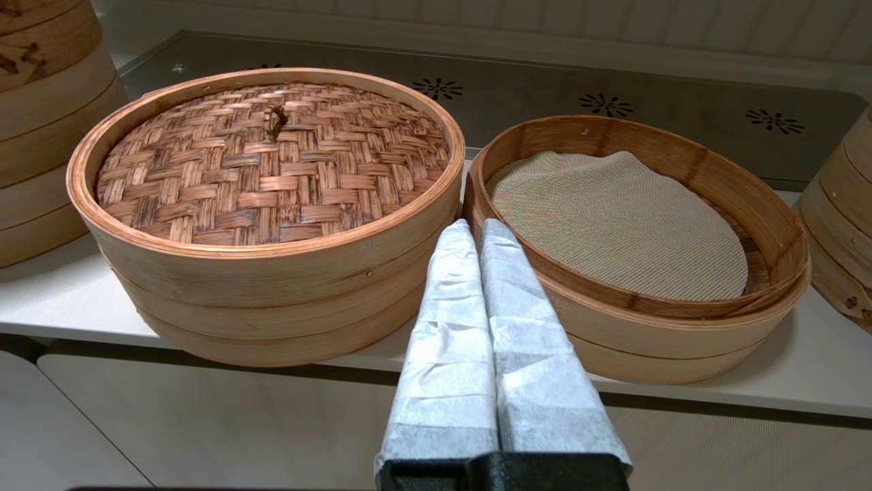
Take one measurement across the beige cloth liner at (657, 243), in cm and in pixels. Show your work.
True span ~ 22.7 cm
Endpoints: (514, 163), (742, 290)
Apparent span = sqrt((742 - 514)**2 + (290 - 163)**2) = 261 px
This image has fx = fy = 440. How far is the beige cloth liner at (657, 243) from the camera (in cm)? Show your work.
Distance from the camera = focal length * true span / apparent span = 440 * 22.7 / 261 = 38.3 cm
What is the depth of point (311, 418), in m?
0.382
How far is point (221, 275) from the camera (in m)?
0.237
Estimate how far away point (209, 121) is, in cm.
34.0
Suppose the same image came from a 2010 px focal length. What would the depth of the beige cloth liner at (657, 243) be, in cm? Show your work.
Distance from the camera = focal length * true span / apparent span = 2010 * 22.7 / 261 = 174.8 cm
